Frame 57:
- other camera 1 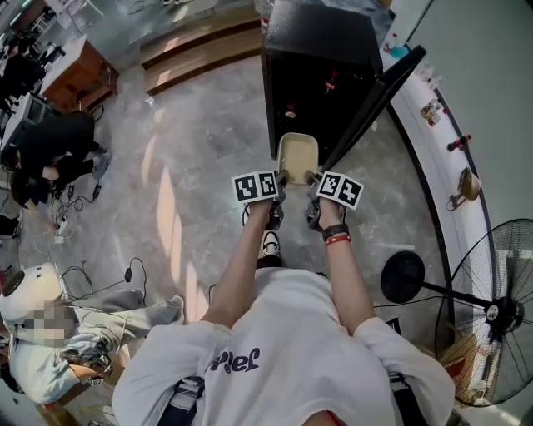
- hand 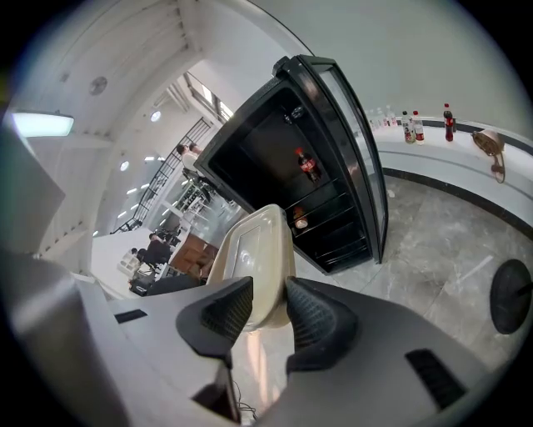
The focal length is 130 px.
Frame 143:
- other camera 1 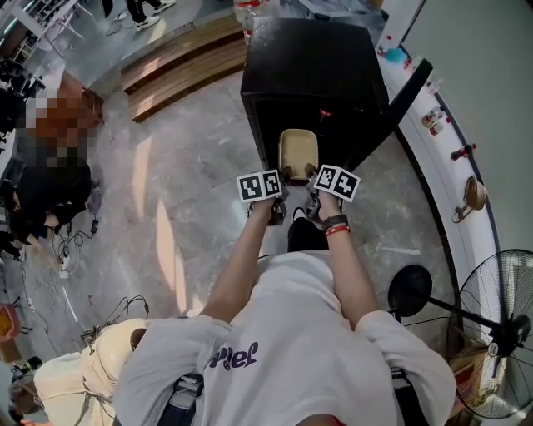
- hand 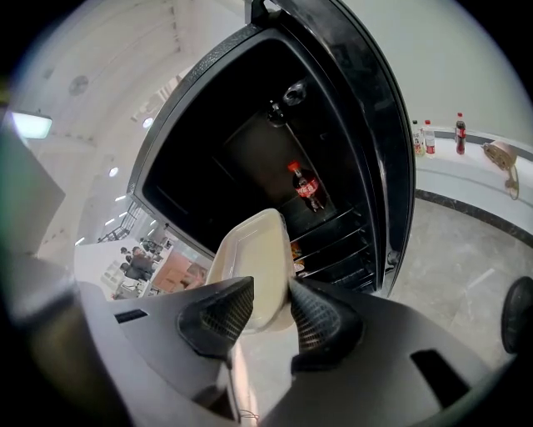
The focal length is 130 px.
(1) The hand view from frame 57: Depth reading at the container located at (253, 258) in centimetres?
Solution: Approx. 16.7 cm.
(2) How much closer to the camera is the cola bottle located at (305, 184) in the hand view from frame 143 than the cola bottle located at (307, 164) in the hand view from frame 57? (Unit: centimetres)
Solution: 16.3 cm.
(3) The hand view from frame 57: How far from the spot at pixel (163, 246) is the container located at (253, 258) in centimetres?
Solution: Approx. 384.8 cm.
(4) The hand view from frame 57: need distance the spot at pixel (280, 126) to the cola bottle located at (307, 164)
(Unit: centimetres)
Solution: Approx. 25.6 cm.
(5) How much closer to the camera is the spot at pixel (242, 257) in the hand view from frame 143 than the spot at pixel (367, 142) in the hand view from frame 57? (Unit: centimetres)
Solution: 31.4 cm.
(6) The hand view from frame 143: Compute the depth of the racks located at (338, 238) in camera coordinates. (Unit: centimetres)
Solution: Approx. 36.5 cm.
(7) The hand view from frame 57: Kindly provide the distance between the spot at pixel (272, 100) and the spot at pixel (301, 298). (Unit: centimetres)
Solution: Approx. 39.9 cm.
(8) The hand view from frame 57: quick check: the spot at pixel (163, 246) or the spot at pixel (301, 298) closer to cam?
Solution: The spot at pixel (301, 298).
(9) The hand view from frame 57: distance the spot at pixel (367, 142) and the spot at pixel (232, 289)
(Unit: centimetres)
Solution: Approx. 77.6 cm.
